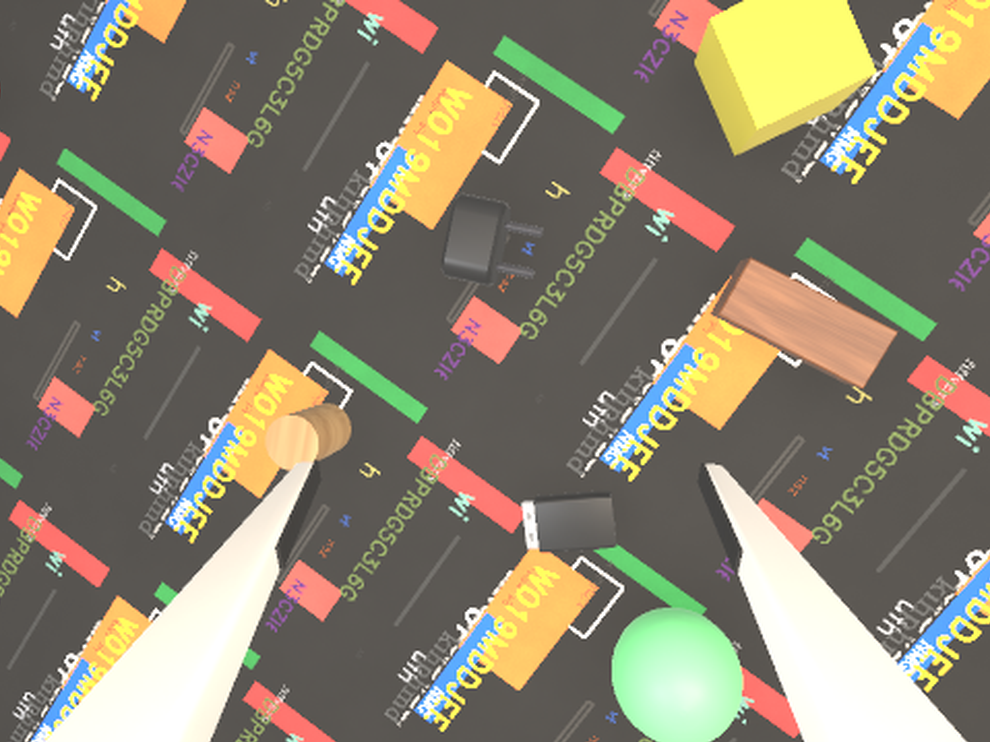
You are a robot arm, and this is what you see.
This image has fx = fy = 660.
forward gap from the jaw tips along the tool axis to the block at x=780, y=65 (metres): 0.147
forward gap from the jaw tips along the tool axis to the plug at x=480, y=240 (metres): 0.159
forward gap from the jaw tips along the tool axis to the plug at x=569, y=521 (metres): 0.117
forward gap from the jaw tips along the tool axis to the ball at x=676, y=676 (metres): 0.053
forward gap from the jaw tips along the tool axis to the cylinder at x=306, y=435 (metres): 0.123
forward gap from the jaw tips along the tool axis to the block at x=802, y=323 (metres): 0.129
